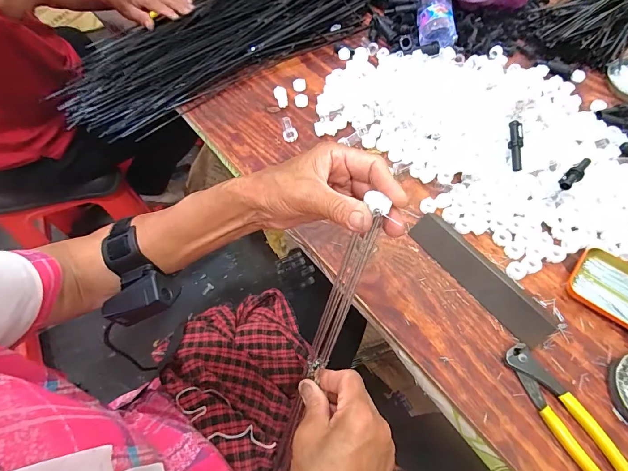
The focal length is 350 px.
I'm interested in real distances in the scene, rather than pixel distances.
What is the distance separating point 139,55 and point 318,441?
0.656m

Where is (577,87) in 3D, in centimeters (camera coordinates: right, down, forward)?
(46.9, -26.1, 60.7)

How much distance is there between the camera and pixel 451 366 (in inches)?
15.12

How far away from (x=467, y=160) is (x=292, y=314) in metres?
0.360

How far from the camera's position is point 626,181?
19.04 inches

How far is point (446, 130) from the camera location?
535 millimetres

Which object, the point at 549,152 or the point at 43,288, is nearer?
the point at 43,288

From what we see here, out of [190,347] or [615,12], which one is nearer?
[190,347]

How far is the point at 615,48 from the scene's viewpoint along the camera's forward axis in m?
0.632

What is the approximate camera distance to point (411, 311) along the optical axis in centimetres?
41.7

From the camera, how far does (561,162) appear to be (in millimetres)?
511

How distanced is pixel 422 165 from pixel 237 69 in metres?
0.390

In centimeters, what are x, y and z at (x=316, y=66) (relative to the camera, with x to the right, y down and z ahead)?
(0.6, -32.7, 68.3)

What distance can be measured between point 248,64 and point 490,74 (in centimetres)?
43.8

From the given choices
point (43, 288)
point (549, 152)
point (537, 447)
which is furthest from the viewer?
point (549, 152)

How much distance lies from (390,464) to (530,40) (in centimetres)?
76.2

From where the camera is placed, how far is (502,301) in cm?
40.4

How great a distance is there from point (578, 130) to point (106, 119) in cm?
77.1

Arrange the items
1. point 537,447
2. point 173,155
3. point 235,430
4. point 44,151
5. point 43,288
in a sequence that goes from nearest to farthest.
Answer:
point 43,288
point 537,447
point 235,430
point 44,151
point 173,155

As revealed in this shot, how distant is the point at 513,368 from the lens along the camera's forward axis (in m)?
0.371

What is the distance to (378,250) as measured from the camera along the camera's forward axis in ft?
1.532

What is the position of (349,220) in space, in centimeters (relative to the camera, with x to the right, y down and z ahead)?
(2.8, -1.2, 27.1)

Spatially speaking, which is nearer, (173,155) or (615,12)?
(615,12)
